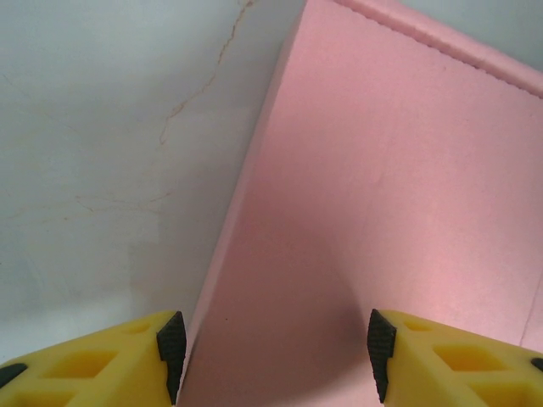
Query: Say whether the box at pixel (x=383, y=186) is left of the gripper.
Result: No
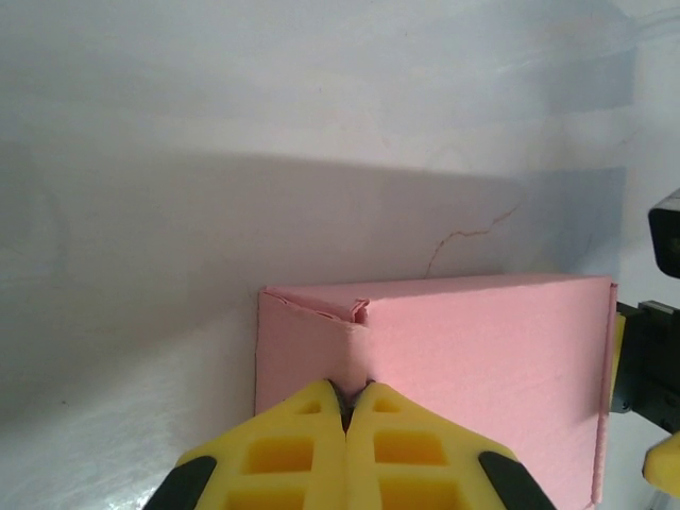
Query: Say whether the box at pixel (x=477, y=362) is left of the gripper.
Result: No
